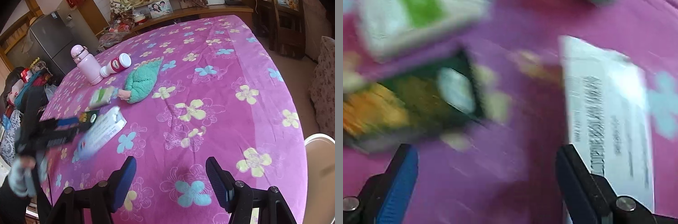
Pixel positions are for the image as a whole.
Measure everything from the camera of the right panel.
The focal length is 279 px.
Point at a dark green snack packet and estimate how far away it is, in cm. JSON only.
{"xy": [414, 105], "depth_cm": 14.6}
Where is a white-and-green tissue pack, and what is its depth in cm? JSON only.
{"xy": [419, 7], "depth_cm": 17.0}
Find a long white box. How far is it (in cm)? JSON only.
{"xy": [609, 130], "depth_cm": 12.5}
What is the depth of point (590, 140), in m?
0.12
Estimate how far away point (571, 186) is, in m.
0.09
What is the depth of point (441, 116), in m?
0.14
